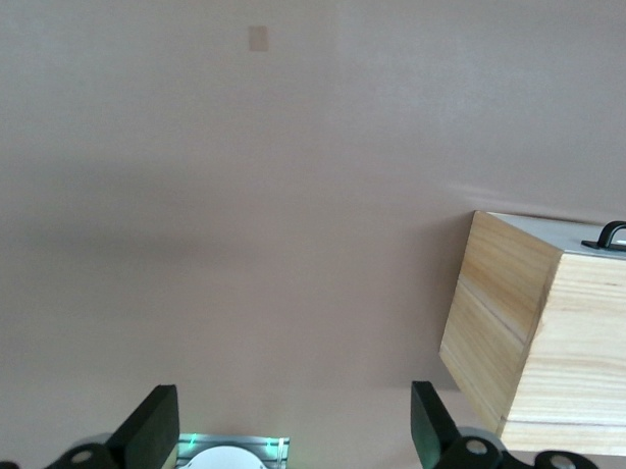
**Question:** From this vantage point, how far off is the handle located at [607, 235]?
**Answer:** 44.3 cm.

**Question:** How far does the point at [497, 98] lie from the point of view of this shot?
**Answer:** 54.9 cm.

**Question:** Distance from the point at [74, 296] to the handle located at [607, 235]?
**Answer:** 71.5 cm.

**Question:** Order the point at [409, 365] and the point at [480, 250] by distance to the camera: which is closest?
**Answer:** The point at [480, 250].

**Question:** Estimate the distance from the camera to the point at [74, 296].
**Answer:** 59.2 cm.

**Question:** Which has the lower depth value, the point at [554, 262] or the point at [448, 219]?
**Answer:** The point at [554, 262].

